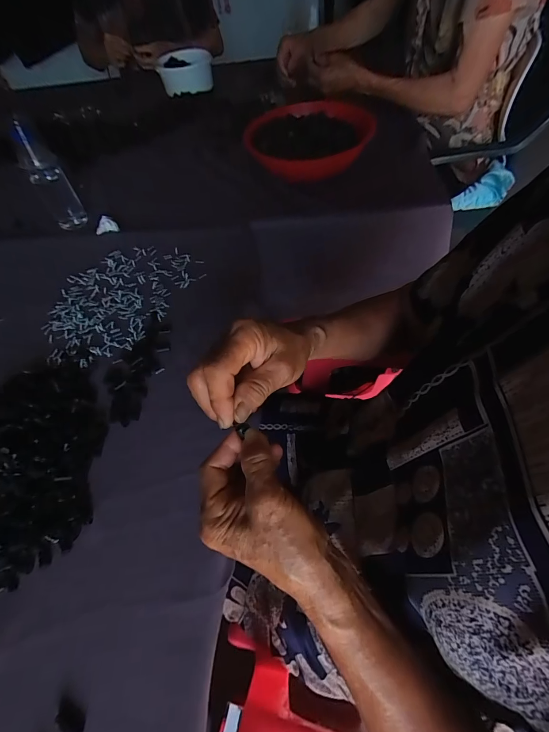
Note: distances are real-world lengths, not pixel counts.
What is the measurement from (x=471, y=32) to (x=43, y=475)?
943mm

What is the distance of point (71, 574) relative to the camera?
0.332 m

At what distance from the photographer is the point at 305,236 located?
2.079 feet

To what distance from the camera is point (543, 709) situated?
0.568 feet

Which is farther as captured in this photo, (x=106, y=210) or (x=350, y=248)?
(x=106, y=210)

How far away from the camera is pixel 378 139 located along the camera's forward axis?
2.425 feet

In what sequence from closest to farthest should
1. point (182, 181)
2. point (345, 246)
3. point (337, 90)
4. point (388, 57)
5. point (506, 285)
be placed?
1. point (506, 285)
2. point (345, 246)
3. point (337, 90)
4. point (182, 181)
5. point (388, 57)

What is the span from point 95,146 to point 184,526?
1.088m

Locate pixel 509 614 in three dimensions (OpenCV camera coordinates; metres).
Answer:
(0.123, 0.130, 0.178)

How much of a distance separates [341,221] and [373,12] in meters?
0.616

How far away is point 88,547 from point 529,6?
3.477 ft

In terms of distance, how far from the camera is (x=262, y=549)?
0.203 metres

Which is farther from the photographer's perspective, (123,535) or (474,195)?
(474,195)

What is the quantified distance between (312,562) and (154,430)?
0.272 metres

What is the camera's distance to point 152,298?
53.8cm

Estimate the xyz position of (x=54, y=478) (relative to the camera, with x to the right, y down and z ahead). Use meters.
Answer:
(-0.242, 0.123, 0.376)

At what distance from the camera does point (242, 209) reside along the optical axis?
87.1cm

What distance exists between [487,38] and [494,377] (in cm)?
73.6

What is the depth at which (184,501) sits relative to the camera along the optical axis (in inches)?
14.41

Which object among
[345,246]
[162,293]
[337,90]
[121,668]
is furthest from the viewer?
[337,90]

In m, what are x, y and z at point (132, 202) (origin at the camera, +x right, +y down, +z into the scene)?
(-0.354, -0.408, 0.855)

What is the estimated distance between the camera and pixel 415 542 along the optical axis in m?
0.240

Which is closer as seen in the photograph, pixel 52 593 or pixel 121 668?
pixel 121 668
